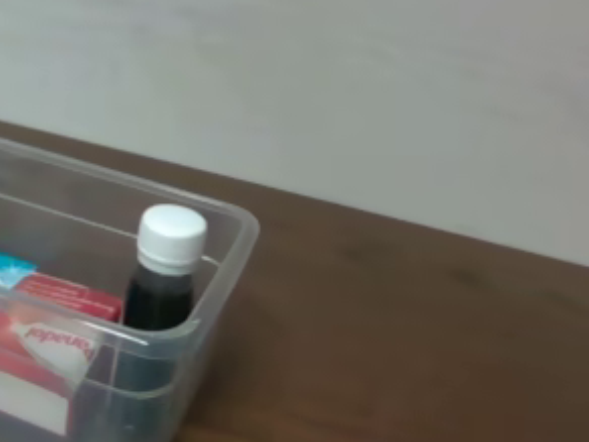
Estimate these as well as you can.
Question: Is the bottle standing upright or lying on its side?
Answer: It is standing upright.

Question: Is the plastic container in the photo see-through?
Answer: Yes, it is transparent.

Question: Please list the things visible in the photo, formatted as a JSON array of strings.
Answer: ["clear plastic container", "dark bottle with a white cap", "red and white box with a blue corner", "brown surface", "pale wall"]

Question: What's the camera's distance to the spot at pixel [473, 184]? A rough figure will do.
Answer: 24 inches.

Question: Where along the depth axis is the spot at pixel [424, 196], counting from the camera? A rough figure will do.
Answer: 24 inches.

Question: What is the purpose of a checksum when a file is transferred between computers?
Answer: A checksum allows the recipient to detect whether the data was altered or corrupted during the transfer.

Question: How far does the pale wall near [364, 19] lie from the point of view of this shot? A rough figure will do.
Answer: 22 inches.

